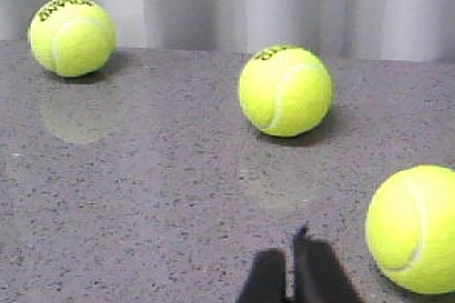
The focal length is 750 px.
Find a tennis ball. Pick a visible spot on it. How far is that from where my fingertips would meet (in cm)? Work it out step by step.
Where the fingertips would meet: pixel (300, 302), depth ~ 11.7 cm
Tennis ball: pixel (432, 229), depth ~ 37.2 cm
Ahead = object depth - fingertip depth = 37.2 - 11.7 = 25.5 cm
Right of the fingertips ~ 7.2 cm
Down from the fingertips ~ 3.5 cm
Straight-line distance = sqrt(ahead**2 + right**2 + down**2) = sqrt(25.5**2 + 7.2**2 + 3.5**2) = 26.7 cm
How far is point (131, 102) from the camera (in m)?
0.601
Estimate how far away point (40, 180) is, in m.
0.498
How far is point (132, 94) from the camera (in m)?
0.613
